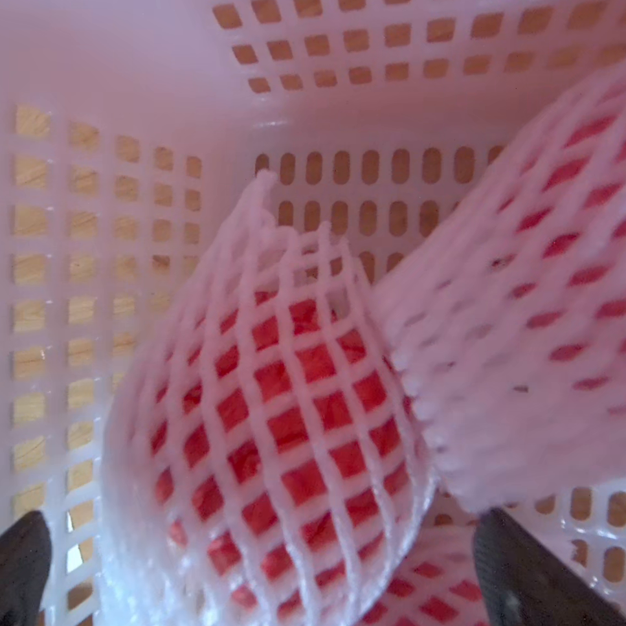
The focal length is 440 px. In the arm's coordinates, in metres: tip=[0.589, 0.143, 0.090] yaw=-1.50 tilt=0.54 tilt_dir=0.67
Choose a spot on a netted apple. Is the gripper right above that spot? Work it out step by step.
Netted apple: pixel (283, 443)
Spot straight below the gripper: (267, 532)
Gap right in the picture ≈ 0.006 m
Gap up in the picture ≈ 0.023 m
Picture right, in the arm's axes = (cos(yaw), sin(yaw)) = (cos(-1.50), sin(-1.50)) = (0.071, -0.997)
Picture up, in the arm's axes = (-sin(yaw), cos(yaw)) = (0.997, 0.071)
Move = gap right × picture right + gap up × picture up = 0.006 × (0.071, -0.997) + 0.023 × (0.997, 0.071) = (0.023, -0.004) m
New position = tip + move = (0.589, 0.143) + (0.023, -0.004) = (0.612, 0.139) m
Distance to move = √(0.023² + (-0.004)²) = 0.023 m
Lined up (within 0.02 m)? 0.023 ≥ 0.02, so no
